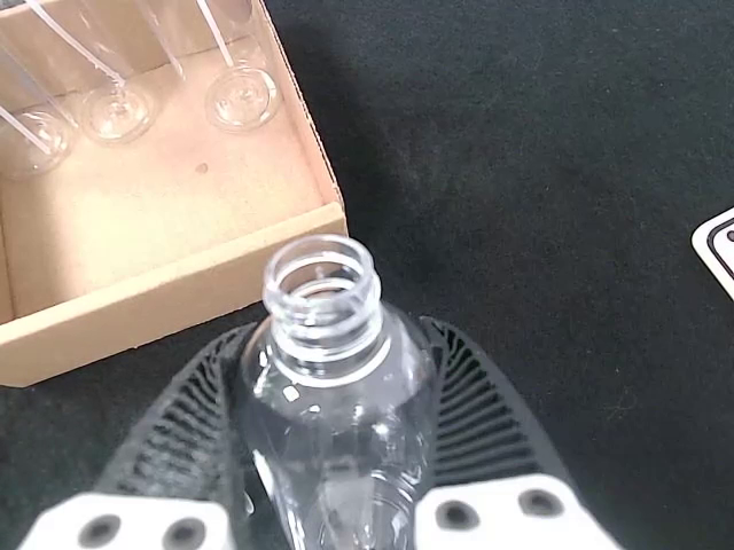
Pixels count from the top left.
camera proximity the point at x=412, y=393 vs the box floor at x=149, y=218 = The point at x=412, y=393
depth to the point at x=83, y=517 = 7.5cm
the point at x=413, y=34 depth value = 27.5cm
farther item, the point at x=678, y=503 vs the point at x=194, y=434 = The point at x=678, y=503
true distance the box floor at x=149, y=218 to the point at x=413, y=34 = 16.4cm
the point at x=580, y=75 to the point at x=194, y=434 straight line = 24.9cm
